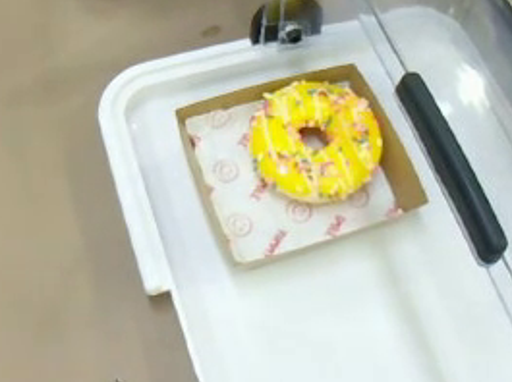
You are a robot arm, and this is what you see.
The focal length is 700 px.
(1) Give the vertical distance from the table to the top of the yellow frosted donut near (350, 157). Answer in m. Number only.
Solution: 0.039
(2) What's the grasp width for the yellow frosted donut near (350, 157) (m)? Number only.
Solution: 0.093
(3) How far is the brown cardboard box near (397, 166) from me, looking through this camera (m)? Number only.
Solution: 0.496
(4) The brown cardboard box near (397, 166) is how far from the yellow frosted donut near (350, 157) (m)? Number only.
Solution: 0.036
